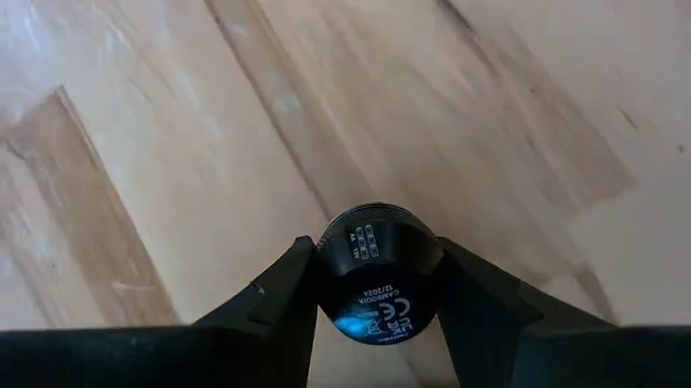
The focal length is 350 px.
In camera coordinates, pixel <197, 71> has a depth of 129 millimeters.
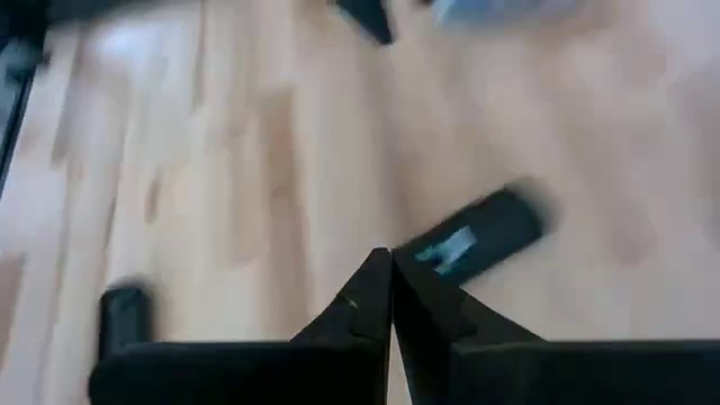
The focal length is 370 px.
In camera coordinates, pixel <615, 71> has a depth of 285 millimeters.
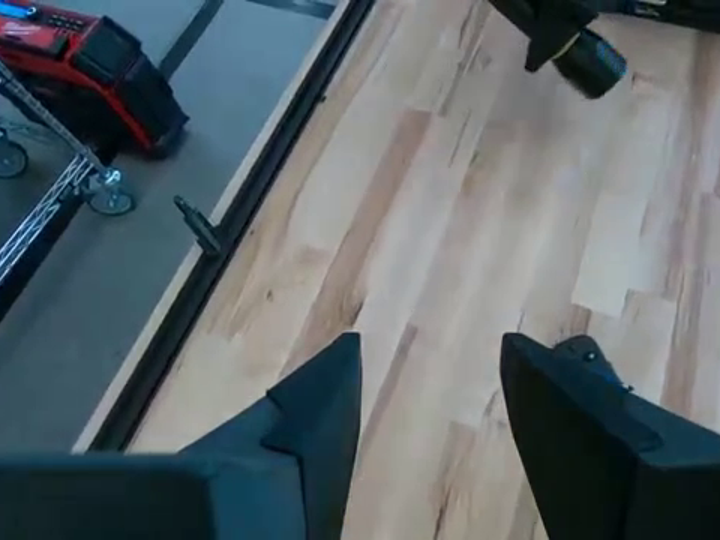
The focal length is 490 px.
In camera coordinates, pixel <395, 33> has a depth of 589 millimeters.
